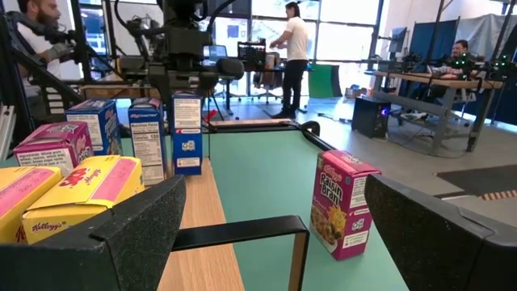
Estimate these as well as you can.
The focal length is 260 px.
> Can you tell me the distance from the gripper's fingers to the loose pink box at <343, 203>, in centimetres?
around 22.7 cm
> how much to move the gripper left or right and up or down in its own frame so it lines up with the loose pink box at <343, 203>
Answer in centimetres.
right: 9.2 cm; down: 11.8 cm
